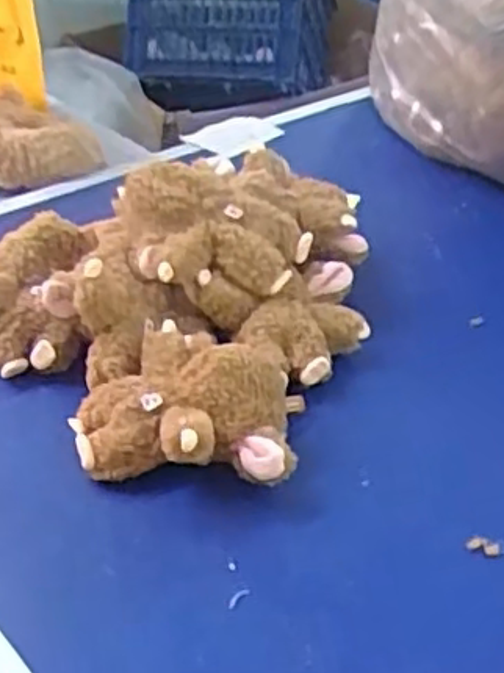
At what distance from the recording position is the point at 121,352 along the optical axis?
601mm

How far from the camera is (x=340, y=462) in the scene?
1.911 ft

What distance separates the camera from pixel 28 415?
600mm

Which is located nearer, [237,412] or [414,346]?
[237,412]

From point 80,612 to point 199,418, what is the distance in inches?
5.23

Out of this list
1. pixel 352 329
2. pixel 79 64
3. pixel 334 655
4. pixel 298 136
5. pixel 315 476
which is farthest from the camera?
pixel 79 64

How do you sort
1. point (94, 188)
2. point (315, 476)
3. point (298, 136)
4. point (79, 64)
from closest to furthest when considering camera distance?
point (315, 476) < point (94, 188) < point (298, 136) < point (79, 64)

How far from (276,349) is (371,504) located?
5.28 inches

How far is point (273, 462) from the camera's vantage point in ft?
1.751

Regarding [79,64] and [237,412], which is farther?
[79,64]

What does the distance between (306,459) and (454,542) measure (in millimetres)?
110

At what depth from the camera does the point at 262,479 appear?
0.539 metres

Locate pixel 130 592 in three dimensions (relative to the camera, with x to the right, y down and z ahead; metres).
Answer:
(-0.069, 0.144, 0.488)

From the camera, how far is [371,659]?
0.454 metres

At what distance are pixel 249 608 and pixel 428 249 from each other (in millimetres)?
428

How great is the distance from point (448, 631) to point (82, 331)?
315 millimetres

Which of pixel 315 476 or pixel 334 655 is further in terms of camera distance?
pixel 315 476

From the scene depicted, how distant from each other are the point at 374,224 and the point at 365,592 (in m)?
0.423

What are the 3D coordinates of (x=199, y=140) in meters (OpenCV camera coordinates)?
(-0.056, -0.199, 0.977)

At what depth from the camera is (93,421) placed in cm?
57.0

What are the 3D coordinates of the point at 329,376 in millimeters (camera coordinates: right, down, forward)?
(55, 30, 645)

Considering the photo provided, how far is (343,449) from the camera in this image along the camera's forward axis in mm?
593

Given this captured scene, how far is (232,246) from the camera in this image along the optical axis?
2.114ft
